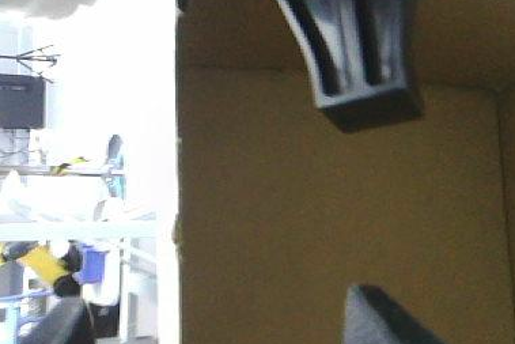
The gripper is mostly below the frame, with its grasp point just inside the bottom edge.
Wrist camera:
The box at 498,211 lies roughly 248 millimeters from the fingertips.
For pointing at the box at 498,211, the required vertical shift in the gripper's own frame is down.
